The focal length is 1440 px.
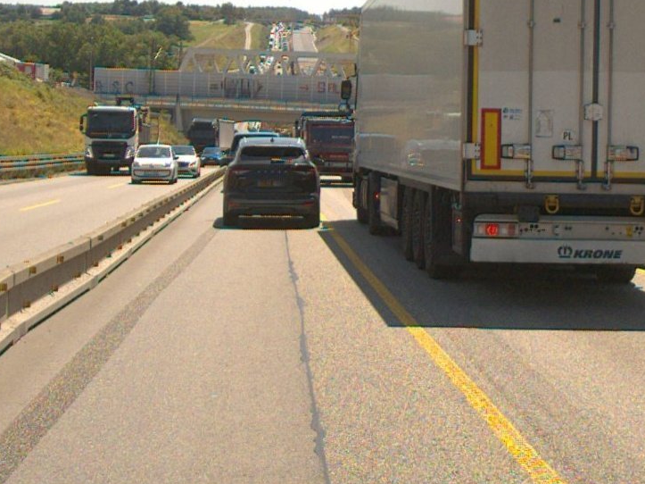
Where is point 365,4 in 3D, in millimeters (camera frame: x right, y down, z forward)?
(802, -4192, 26565)

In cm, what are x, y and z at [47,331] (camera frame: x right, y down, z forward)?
(-217, 68, 1146)

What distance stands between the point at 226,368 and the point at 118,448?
99.2 inches

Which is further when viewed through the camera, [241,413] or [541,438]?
[241,413]

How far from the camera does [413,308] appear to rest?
13586mm

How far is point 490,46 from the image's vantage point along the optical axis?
44.0ft

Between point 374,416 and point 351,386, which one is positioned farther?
point 351,386

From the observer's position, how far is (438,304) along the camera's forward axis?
13896 millimetres

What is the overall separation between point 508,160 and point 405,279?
331cm

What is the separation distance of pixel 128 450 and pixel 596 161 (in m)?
7.52

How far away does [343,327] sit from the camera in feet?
40.0

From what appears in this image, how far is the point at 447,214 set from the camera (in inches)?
635

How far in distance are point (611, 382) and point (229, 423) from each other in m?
2.92

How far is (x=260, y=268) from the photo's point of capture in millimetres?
17732

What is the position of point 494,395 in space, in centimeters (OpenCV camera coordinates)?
(106, 90, 899)

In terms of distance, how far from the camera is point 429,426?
26.1ft

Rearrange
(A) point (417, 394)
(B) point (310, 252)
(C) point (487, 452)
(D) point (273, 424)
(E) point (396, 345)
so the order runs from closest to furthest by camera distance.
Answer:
(C) point (487, 452) → (D) point (273, 424) → (A) point (417, 394) → (E) point (396, 345) → (B) point (310, 252)

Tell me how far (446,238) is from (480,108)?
288 cm

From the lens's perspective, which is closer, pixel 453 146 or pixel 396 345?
pixel 396 345

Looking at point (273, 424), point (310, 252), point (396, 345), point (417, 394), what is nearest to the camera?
point (273, 424)

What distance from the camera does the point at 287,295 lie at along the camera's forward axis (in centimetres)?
1463

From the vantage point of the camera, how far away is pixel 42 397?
8.66m

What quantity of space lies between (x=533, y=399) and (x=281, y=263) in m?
9.68
